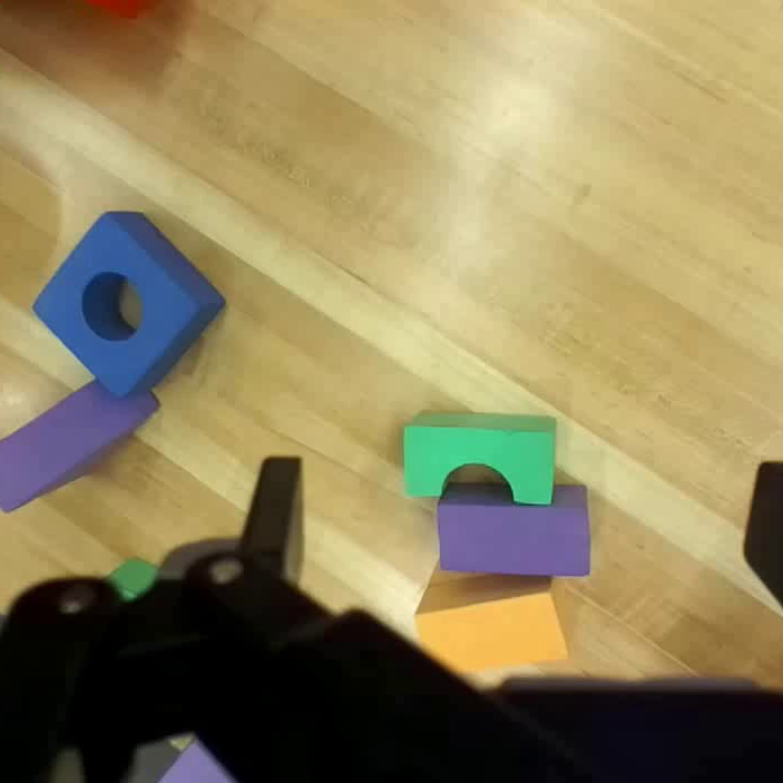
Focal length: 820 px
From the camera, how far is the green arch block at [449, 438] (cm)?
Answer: ~42.5 centimeters.
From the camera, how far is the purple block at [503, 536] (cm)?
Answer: ~42.5 centimeters.
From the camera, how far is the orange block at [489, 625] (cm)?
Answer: ~44.0 centimeters.
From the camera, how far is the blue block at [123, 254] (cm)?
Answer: ~44.8 centimeters.
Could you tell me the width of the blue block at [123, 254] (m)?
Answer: ~0.082 meters.
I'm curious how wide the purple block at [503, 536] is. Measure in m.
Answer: ~0.038 meters.
